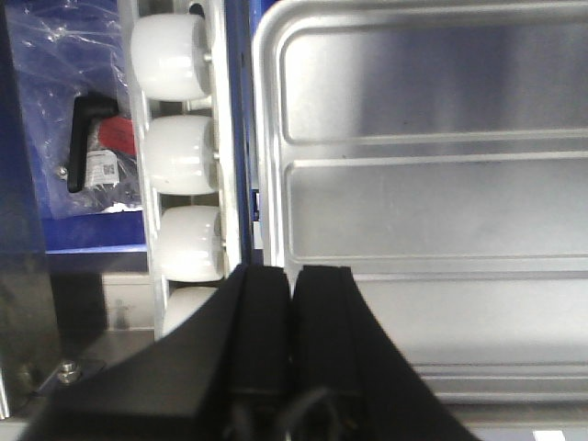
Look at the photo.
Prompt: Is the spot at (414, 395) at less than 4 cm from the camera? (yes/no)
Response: No.

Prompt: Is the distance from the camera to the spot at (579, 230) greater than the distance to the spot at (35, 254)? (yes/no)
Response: No.

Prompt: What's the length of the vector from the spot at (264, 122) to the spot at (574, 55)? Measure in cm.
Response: Looks like 10.1 cm.

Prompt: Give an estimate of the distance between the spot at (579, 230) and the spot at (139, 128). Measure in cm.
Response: Somewhere around 16.3 cm.

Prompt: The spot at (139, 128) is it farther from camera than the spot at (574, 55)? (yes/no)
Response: Yes.

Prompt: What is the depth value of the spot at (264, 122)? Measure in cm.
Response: 15.4 cm or so.

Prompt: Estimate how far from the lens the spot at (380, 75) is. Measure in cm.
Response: That's 15.1 cm.

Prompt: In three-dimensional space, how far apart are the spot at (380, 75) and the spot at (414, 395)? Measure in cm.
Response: About 10.8 cm.

